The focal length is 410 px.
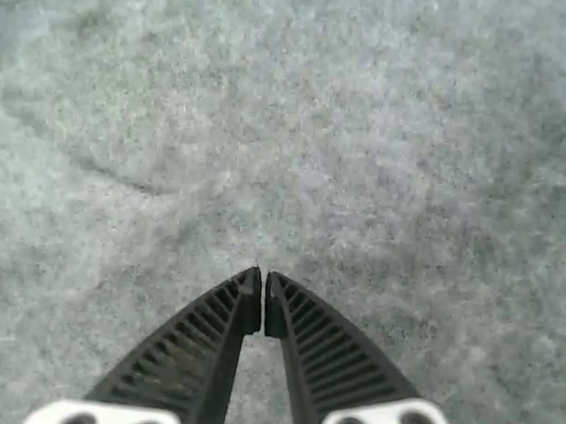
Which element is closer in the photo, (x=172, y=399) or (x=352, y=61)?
(x=172, y=399)

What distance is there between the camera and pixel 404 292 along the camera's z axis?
0.139 meters

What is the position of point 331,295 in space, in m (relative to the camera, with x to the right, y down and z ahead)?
(0.017, 0.029, 0.141)

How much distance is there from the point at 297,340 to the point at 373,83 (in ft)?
0.321

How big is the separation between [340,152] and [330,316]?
0.064 metres

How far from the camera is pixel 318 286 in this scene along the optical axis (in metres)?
0.142

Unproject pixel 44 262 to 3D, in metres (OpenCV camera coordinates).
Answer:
(-0.084, 0.018, 0.149)

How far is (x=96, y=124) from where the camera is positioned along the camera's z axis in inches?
6.11

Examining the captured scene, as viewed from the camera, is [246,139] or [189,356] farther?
[246,139]

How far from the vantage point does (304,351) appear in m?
0.096

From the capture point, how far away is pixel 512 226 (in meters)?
0.140

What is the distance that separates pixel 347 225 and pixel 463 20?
88 mm

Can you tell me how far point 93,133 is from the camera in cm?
15.5

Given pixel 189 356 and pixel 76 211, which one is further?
pixel 76 211

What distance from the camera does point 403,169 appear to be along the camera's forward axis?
5.74 inches

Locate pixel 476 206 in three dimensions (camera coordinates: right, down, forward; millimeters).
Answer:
(67, -2, 142)

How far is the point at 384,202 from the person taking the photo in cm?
14.4

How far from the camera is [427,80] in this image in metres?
0.150

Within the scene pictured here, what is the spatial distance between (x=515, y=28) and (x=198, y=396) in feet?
0.529

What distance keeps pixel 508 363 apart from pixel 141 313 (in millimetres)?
124

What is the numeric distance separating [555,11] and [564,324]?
0.373ft
